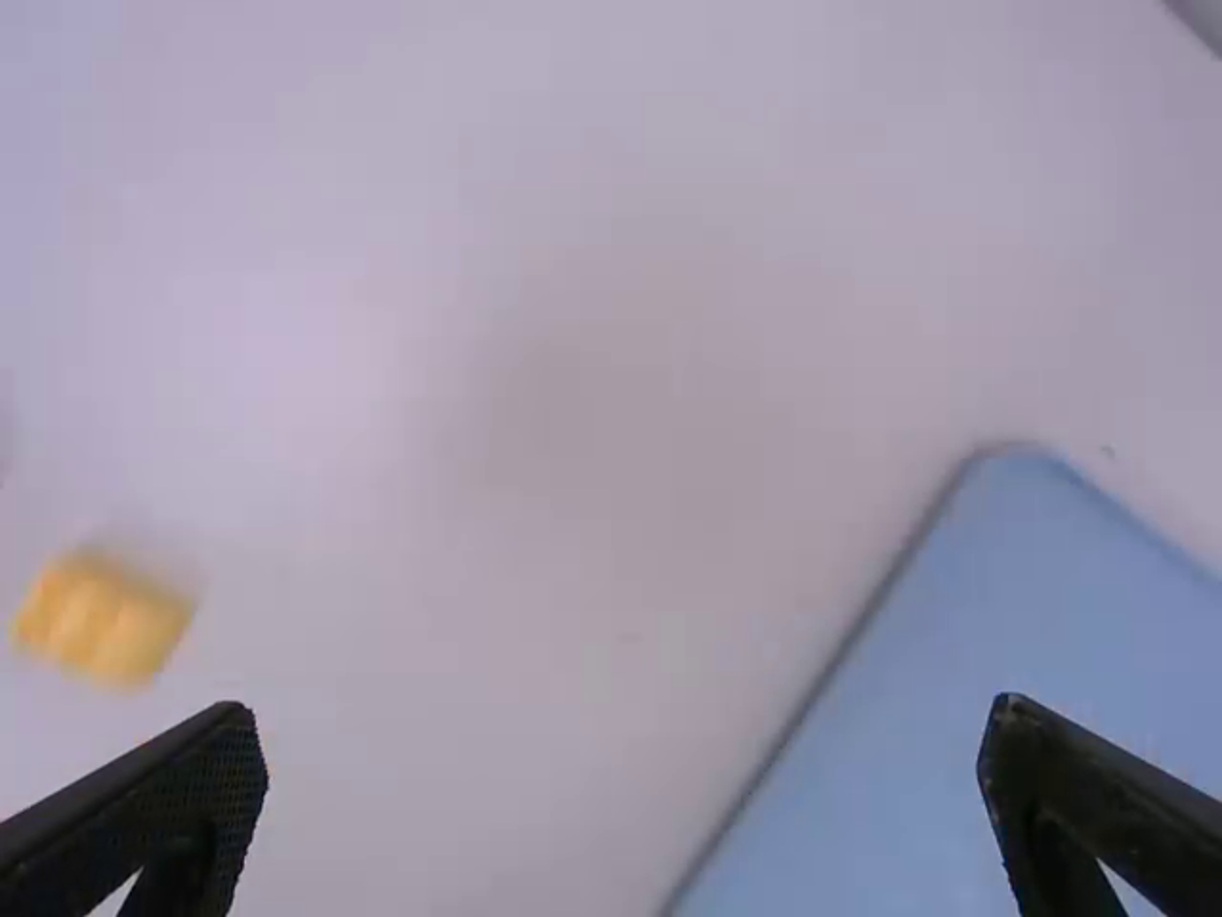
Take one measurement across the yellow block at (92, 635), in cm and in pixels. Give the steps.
Real span ~ 5.0 cm
Opposite edges: (73, 676), (129, 563)
Span in the image = sqrt((129 - 73)**2 + (676 - 563)**2) = 126 px
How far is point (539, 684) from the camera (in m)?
0.316
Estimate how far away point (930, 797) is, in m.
0.354
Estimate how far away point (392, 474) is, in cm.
29.1
